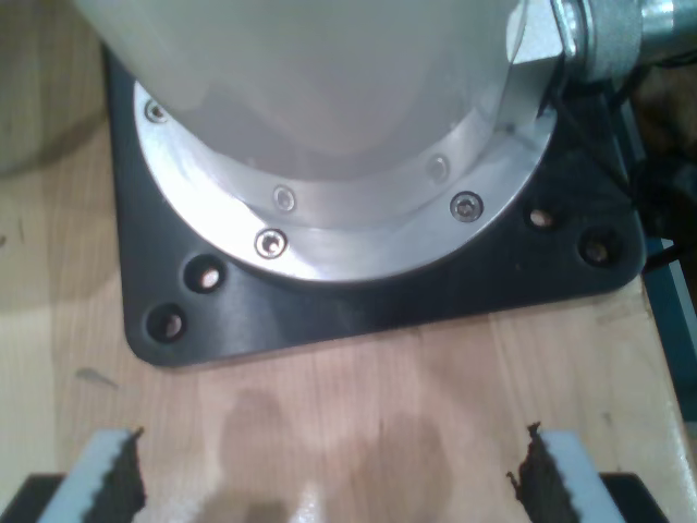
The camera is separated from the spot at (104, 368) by 19.3 cm.
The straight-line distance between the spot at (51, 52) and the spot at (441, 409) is 16.9 cm.
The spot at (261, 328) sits 18.6 cm from the camera.
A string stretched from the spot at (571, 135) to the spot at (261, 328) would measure 10.3 cm.
